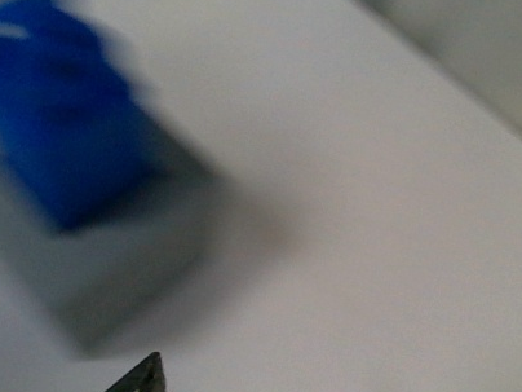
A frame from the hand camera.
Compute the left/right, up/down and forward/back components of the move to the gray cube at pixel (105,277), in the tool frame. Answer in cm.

9 cm left / 4 cm down / 10 cm forward

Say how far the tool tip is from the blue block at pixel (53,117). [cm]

Approx. 12 cm

